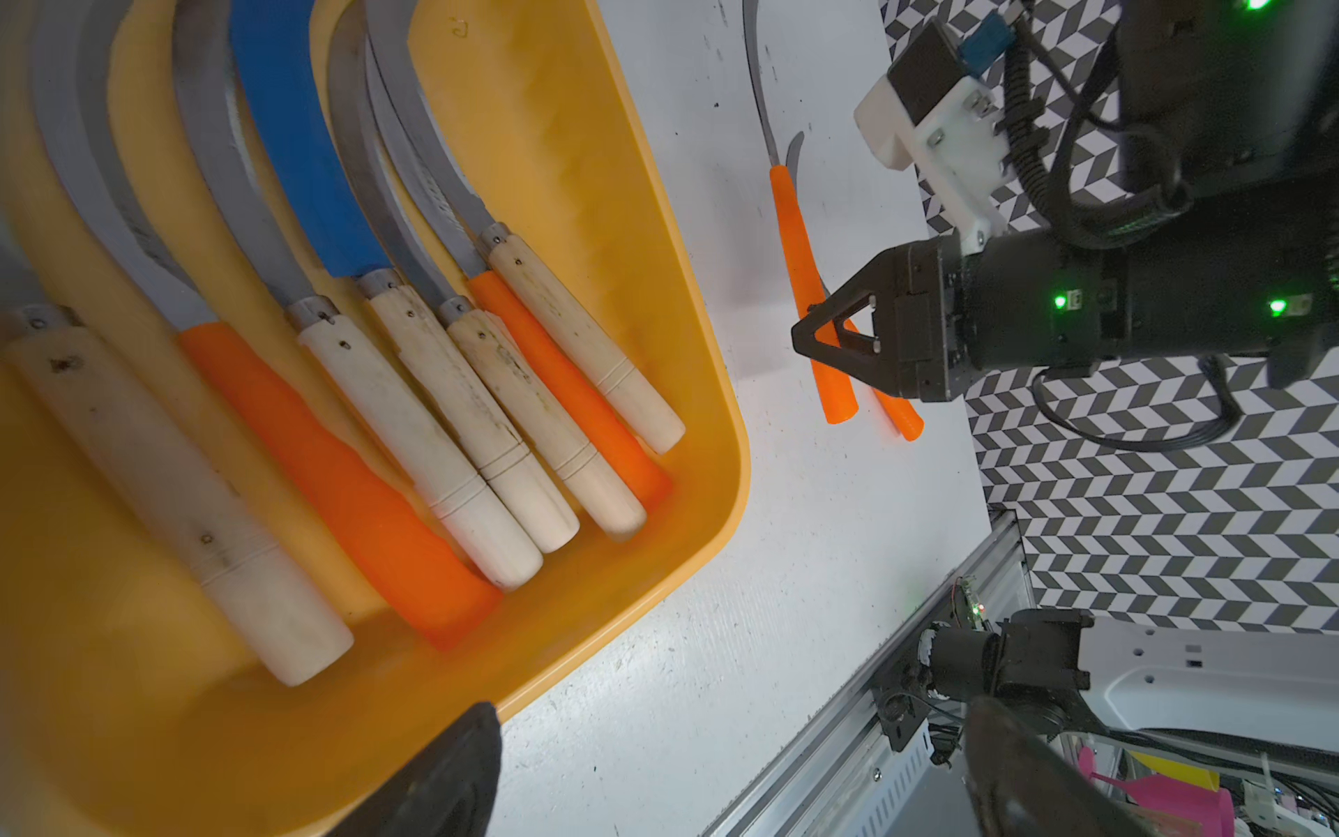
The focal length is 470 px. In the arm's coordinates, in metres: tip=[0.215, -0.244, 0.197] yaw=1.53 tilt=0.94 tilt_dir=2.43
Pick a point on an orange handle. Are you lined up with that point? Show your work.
Orange handle: pixel (411, 565)
Going straight down, the gripper lands at: (479, 621)
Offset right in the image ≈ -0.028 m
Offset up in the image ≈ 0.023 m
Image right, in the arm's axes = (cos(yaw), sin(yaw)) = (cos(1.53), sin(1.53)) = (0.041, 0.999)
Image up, in the arm's axes = (-sin(yaw), cos(yaw)) = (-0.999, 0.041)
Move = offset right × image right + offset up × image up = -0.028 × (0.041, 0.999) + 0.023 × (-0.999, 0.041) = (-0.024, -0.027) m
Target = tip + move = (0.215, -0.244) + (-0.024, -0.027) = (0.191, -0.271) m
Length of the move = √((-0.024)² + (-0.027)²) = 0.036 m
Lined up (within 0.02 m)? 0.036 ≥ 0.02, so no
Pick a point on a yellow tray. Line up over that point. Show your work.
Yellow tray: pixel (169, 742)
Going straight down, the gripper lands at: (479, 621)
Offset right in the image ≈ -0.090 m
Offset up in the image ≈ -0.031 m
Image right, in the arm's axes = (cos(yaw), sin(yaw)) = (cos(1.53), sin(1.53)) = (0.041, 0.999)
Image up, in the arm's axes = (-sin(yaw), cos(yaw)) = (-0.999, 0.041)
Move = offset right × image right + offset up × image up = -0.090 × (0.041, 0.999) + (-0.031) × (-0.999, 0.041) = (0.027, -0.091) m
Target = tip + move = (0.215, -0.244) + (0.027, -0.091) = (0.242, -0.335) m
Length of the move = √(0.027² + (-0.091)²) = 0.095 m
Lined up before moving (within 0.02 m)? 0.095 ≥ 0.02, so no
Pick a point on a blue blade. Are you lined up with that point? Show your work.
Blue blade: pixel (272, 24)
Going straight down, the gripper lands at: (479, 621)
Offset right in the image ≈ -0.100 m
Offset up in the image ≈ 0.222 m
Image right, in the arm's axes = (cos(yaw), sin(yaw)) = (cos(1.53), sin(1.53)) = (0.041, 0.999)
Image up, in the arm's axes = (-sin(yaw), cos(yaw)) = (-0.999, 0.041)
Move = offset right × image right + offset up × image up = -0.100 × (0.041, 0.999) + 0.222 × (-0.999, 0.041) = (-0.226, -0.091) m
Target = tip + move = (0.215, -0.244) + (-0.226, -0.091) = (-0.011, -0.335) m
Length of the move = √((-0.226)² + (-0.091)²) = 0.244 m
Lined up (within 0.02 m)? 0.244 ≥ 0.02, so no
